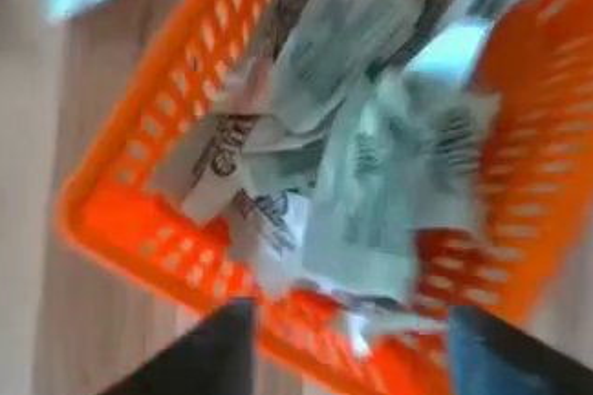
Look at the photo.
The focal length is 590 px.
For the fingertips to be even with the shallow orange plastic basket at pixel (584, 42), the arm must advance 0.102 meters.
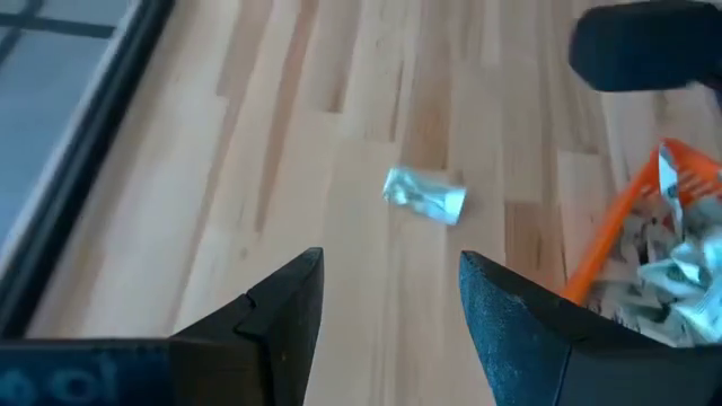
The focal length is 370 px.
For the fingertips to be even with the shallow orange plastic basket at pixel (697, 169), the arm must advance 0.136 meters.
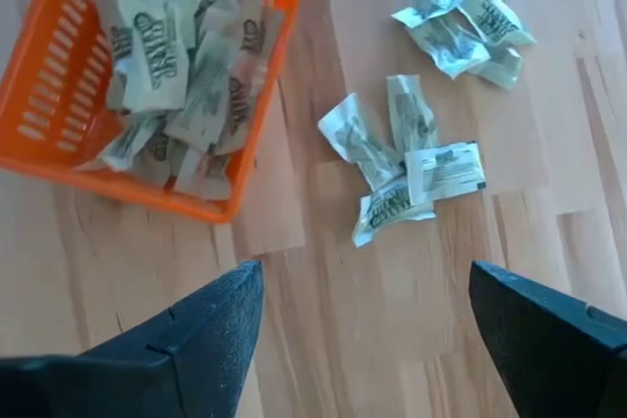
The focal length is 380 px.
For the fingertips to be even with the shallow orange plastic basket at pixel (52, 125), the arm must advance 0.099 meters.
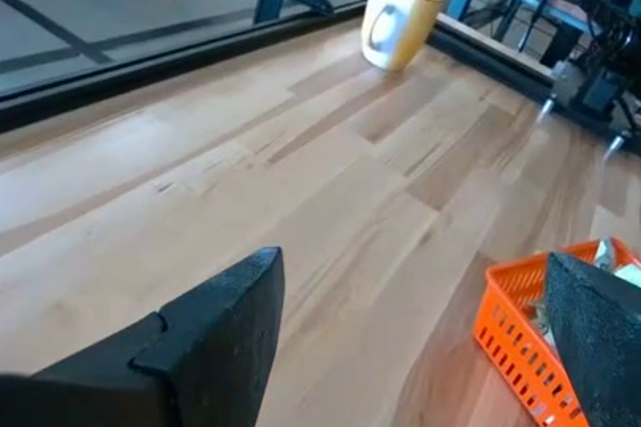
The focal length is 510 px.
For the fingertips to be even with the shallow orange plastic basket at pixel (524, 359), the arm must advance 0.159 meters.
